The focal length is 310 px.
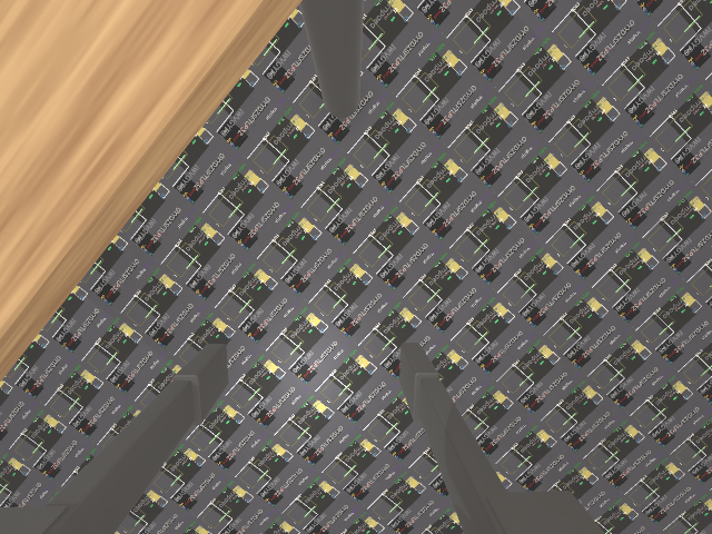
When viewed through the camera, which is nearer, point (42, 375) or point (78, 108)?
point (78, 108)

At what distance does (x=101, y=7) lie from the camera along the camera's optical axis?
0.145m

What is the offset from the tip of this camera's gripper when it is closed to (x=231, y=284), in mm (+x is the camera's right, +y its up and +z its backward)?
(-317, -8, -700)

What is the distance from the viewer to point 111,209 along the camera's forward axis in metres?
0.167

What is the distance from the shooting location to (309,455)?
893 mm

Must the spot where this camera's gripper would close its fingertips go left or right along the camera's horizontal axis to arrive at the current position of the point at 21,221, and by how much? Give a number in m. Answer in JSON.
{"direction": "left", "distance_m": 0.157}

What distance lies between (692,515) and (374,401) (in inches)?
40.75

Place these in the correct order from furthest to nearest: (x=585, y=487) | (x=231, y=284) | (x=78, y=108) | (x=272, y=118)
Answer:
(x=585, y=487), (x=231, y=284), (x=272, y=118), (x=78, y=108)

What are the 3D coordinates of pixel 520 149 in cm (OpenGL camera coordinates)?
(41.7, 29.9, -78.0)

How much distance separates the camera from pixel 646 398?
0.875m

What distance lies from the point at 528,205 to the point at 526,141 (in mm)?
159

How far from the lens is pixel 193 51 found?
148 mm

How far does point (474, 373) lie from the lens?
861mm

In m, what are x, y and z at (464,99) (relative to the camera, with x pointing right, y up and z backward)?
(0.270, 0.417, -0.763)

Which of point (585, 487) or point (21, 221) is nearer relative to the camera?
point (21, 221)

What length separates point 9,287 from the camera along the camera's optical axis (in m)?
0.163

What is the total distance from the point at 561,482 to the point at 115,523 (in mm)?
1221

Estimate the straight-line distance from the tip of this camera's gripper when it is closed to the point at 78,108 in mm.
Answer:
170

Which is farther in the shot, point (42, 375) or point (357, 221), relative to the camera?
point (42, 375)

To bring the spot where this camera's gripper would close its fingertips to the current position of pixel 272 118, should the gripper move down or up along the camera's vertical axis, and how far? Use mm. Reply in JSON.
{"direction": "up", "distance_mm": 410}

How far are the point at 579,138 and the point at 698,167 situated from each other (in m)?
0.322

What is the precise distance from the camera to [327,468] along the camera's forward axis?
899 millimetres

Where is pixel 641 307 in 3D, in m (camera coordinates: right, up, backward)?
(0.780, -0.111, -0.838)

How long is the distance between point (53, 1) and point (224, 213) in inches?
26.89

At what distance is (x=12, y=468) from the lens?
0.894m

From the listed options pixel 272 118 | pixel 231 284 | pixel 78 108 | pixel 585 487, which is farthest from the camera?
pixel 585 487

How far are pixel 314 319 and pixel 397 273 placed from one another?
260 mm
